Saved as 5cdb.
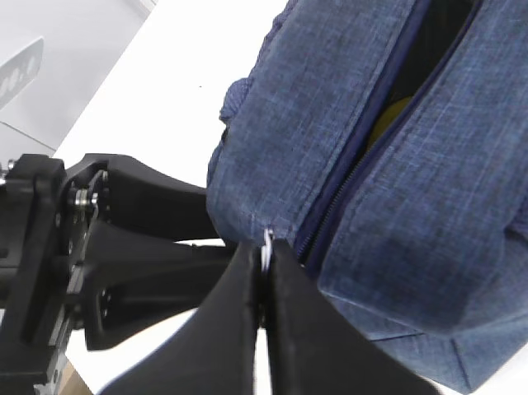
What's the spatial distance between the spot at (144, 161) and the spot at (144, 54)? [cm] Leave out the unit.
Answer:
24.2
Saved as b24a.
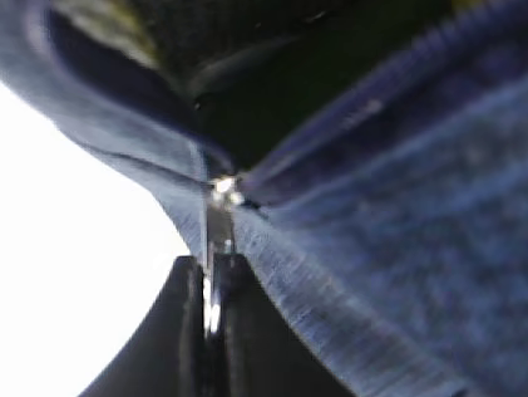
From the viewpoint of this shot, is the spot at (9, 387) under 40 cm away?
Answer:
yes
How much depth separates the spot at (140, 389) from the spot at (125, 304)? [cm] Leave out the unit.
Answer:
12.9
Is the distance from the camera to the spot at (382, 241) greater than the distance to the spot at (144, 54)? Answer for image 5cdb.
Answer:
no
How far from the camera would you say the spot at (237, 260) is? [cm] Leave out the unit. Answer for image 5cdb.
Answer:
10.2
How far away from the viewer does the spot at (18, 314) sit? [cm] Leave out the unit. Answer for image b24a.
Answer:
20.2
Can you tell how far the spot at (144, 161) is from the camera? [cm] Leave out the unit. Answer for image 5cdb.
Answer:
55.7
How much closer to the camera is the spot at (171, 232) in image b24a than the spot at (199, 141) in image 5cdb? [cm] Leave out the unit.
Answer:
30.1
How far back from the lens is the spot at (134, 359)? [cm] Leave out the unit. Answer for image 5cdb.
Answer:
39.7
